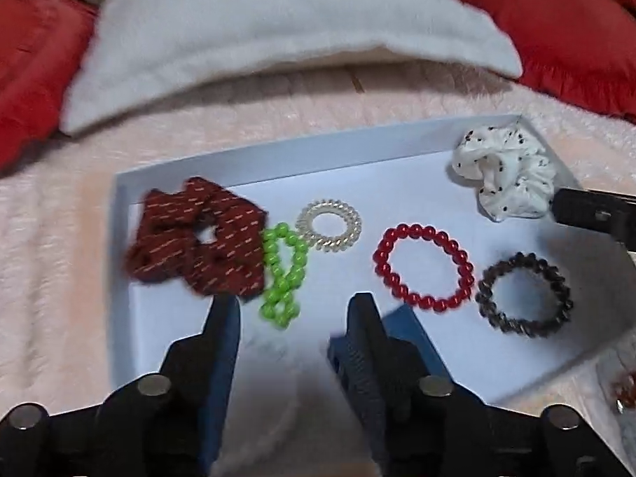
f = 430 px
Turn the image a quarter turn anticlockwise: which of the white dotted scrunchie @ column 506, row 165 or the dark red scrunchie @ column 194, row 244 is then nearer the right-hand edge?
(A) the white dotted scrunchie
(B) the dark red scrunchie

(B) the dark red scrunchie

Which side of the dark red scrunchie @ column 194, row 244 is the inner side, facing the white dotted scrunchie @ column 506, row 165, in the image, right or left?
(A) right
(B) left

(A) right

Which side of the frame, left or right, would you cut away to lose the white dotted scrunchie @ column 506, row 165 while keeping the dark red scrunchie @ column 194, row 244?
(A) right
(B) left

(A) right

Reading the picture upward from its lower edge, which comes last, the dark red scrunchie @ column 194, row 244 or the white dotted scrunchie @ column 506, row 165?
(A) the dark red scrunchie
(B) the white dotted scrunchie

(B) the white dotted scrunchie

